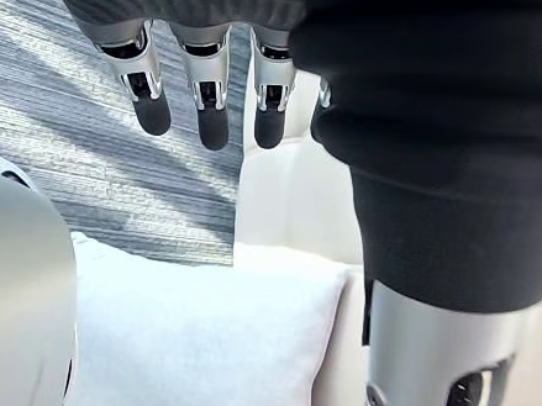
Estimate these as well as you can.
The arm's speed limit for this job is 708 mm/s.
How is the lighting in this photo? Bright, with washed-out pale areas
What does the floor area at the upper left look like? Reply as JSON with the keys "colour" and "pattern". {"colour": "grey", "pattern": "streaked"}
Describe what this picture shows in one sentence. Robot fingers with black tips and a black and silver robot limb are seen above a white pillow, a cream padded seat and a streaked grey floor covering.
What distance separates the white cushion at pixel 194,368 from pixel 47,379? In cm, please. Pixel 47,379 lies at a distance from the white cushion at pixel 194,368 of about 31.0 cm.
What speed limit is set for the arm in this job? The arm's speed limit is 708 mm/s.
